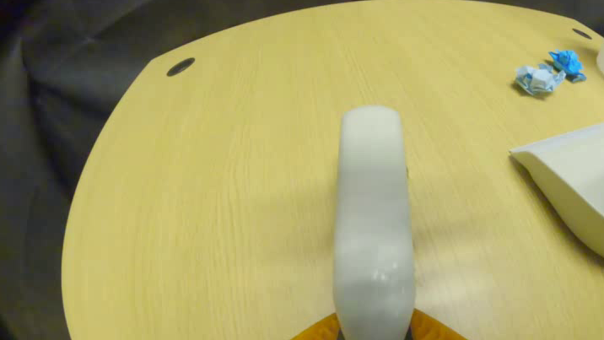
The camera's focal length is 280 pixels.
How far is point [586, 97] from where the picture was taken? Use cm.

18 centimeters

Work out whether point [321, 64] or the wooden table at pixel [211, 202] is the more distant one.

point [321, 64]

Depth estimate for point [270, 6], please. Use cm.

46 centimeters

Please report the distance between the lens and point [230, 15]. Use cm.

47 centimeters

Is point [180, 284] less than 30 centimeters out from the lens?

yes

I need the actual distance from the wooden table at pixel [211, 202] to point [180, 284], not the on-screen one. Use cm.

8 centimeters

